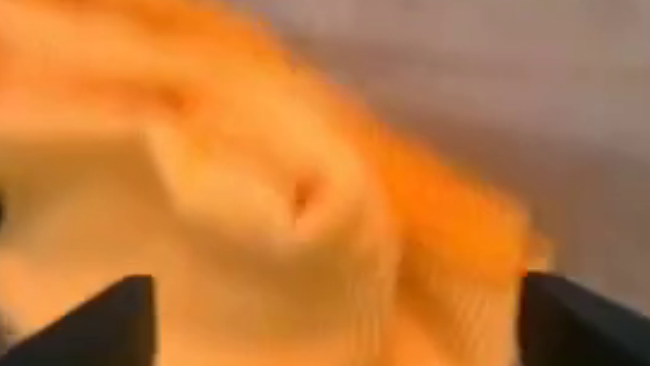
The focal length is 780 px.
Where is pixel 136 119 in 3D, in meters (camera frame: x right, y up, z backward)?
(-0.045, 0.015, -0.182)

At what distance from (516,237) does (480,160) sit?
0.057 ft

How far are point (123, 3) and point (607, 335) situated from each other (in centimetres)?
14.7

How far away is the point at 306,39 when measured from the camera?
0.179 metres

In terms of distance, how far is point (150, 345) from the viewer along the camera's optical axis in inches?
4.06

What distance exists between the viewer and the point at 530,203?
0.529 ft

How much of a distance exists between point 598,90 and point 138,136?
0.328 ft

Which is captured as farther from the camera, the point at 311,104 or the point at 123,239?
the point at 123,239

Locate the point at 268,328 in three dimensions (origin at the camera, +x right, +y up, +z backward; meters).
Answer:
(-0.014, -0.034, -0.184)

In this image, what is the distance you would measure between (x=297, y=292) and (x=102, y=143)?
0.197 feet

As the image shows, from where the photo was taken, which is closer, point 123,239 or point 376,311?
point 376,311

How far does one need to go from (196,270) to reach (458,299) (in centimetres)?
6.5

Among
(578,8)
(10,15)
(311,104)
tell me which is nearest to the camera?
(578,8)

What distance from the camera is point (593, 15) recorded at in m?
0.151

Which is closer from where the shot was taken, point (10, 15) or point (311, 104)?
point (311, 104)

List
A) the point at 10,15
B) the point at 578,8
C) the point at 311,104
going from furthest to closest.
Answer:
1. the point at 10,15
2. the point at 311,104
3. the point at 578,8

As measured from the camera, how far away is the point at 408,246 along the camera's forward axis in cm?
16.6

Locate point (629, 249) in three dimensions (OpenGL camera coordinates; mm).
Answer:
(58, -13, -154)

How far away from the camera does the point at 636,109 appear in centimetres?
15.0

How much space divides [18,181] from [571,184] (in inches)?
5.44

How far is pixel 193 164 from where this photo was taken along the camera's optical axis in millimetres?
172

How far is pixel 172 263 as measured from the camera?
195 millimetres

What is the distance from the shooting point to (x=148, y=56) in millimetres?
186
